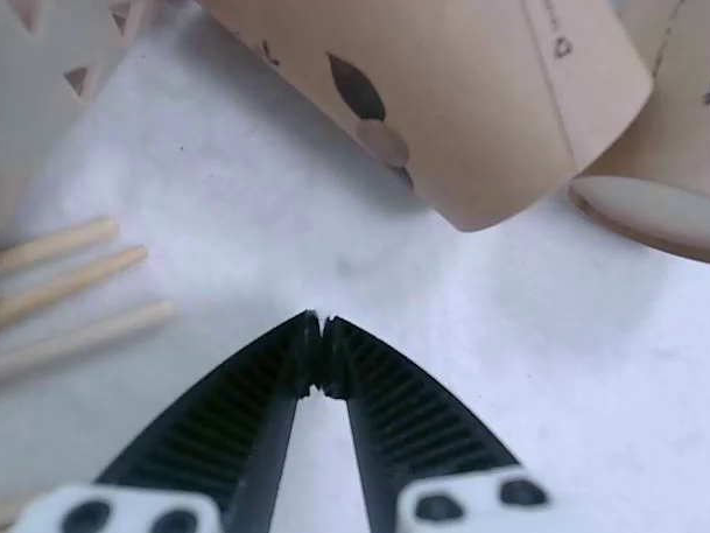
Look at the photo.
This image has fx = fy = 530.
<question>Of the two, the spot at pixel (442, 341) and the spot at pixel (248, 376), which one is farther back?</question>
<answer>the spot at pixel (442, 341)</answer>
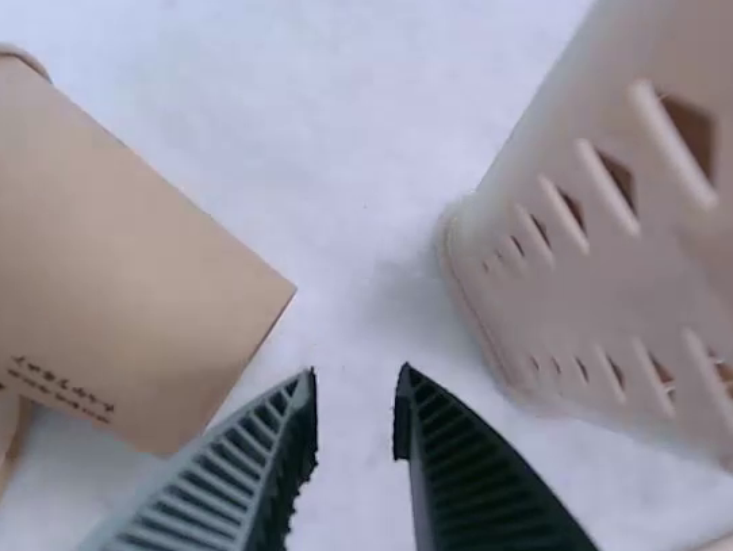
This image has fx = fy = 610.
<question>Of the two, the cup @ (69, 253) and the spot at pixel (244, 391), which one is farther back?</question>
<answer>the spot at pixel (244, 391)</answer>
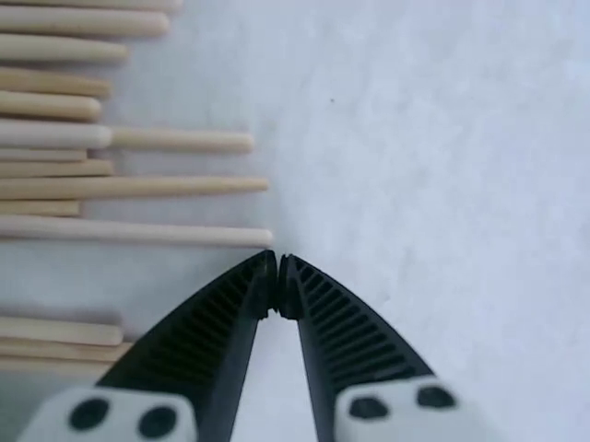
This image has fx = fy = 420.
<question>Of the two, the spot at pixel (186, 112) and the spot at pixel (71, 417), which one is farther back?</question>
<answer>the spot at pixel (186, 112)</answer>
